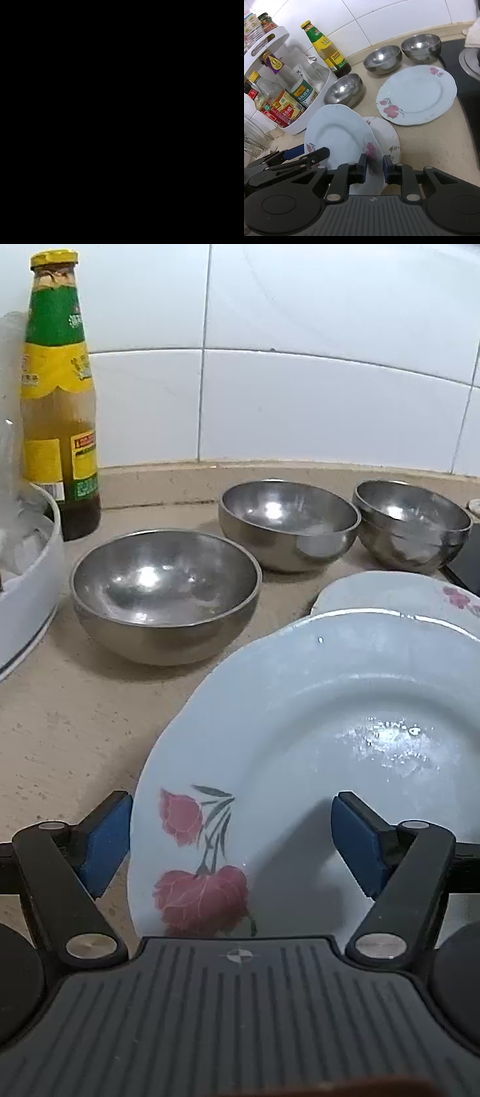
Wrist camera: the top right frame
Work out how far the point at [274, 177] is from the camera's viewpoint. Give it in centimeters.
~12.7 cm.
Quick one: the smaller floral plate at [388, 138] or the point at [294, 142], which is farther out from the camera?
The point at [294, 142].
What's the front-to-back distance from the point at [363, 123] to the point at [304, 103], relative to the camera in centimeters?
~25.1 cm.
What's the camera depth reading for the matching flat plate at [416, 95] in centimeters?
~27.1 cm.
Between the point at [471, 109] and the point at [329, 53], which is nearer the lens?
The point at [471, 109].
